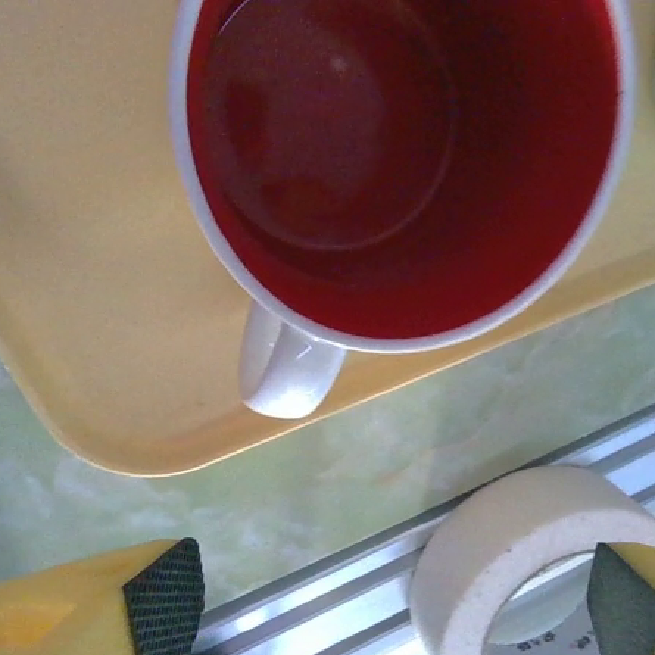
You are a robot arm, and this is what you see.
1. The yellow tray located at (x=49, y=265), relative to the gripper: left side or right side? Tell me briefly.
Left for the yellow tray located at (x=49, y=265).
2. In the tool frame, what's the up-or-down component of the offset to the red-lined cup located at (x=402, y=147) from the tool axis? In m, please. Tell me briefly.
Move 0.042 metres up.
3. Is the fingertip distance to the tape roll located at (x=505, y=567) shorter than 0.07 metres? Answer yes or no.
no
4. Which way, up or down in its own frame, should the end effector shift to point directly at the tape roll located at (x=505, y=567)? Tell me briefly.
It's down.
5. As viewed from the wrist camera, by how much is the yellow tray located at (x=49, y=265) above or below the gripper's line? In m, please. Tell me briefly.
About 0.016 metres up.
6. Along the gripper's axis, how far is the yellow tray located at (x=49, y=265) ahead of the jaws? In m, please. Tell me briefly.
Roughly 0.081 metres.
